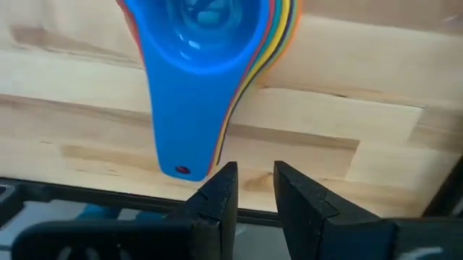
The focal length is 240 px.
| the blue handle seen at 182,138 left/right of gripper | Left. |
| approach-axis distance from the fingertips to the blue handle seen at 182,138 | 2.4 cm. |
